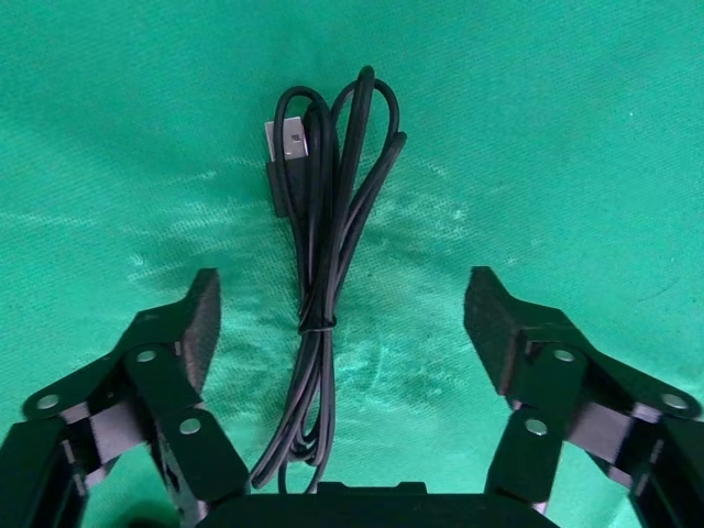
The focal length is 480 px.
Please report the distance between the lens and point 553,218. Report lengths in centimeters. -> 18.0 cm
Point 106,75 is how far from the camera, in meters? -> 0.133 m
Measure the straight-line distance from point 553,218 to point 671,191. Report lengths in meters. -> 0.048 m
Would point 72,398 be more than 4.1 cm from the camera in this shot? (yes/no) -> yes
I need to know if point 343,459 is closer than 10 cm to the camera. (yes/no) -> no
